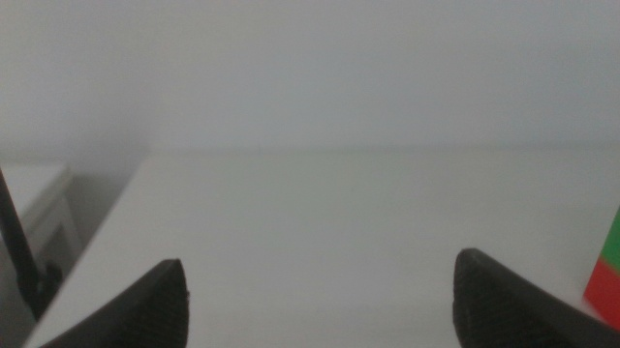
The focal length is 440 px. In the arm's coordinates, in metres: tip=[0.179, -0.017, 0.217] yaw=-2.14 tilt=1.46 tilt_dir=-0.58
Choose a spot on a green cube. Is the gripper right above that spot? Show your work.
Green cube: pixel (613, 243)
Where the gripper would land: below the picture
Gap right in the picture ≈ 0.244 m
Gap up in the picture ≈ 0.194 m
Picture right, in the arm's axes = (cos(yaw), sin(yaw)) = (cos(-2.14), sin(-2.14)) = (-0.539, -0.842)
Picture up, in the arm's axes = (-sin(yaw), cos(yaw)) = (0.842, -0.539)
Move = gap right × picture right + gap up × picture up = 0.244 × (-0.539, -0.842) + 0.194 × (0.842, -0.539) = (0.032, -0.310) m
Goal = tip + move = (0.179, -0.017) + (0.032, -0.310) = (0.211, -0.327) m
Length of the move = √(0.032² + (-0.310)²) = 0.312 m
Lined up (within 0.02 m)? 0.312 ≥ 0.02, so no
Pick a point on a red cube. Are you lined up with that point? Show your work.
Red cube: pixel (605, 289)
Where the gripper would land: below the picture
Gap right in the picture ≈ 0.248 m
Gap up in the picture ≈ 0.187 m
Picture right, in the arm's axes = (cos(yaw), sin(yaw)) = (cos(-2.14), sin(-2.14)) = (-0.539, -0.842)
Picture up, in the arm's axes = (-sin(yaw), cos(yaw)) = (0.842, -0.539)
Move = gap right × picture right + gap up × picture up = 0.248 × (-0.539, -0.842) + 0.187 × (0.842, -0.539) = (0.024, -0.310) m
Goal = tip + move = (0.179, -0.017) + (0.024, -0.310) = (0.203, -0.327) m
Length of the move = √(0.024² + (-0.310)²) = 0.311 m
Lined up (within 0.02 m)? 0.311 ≥ 0.02, so no
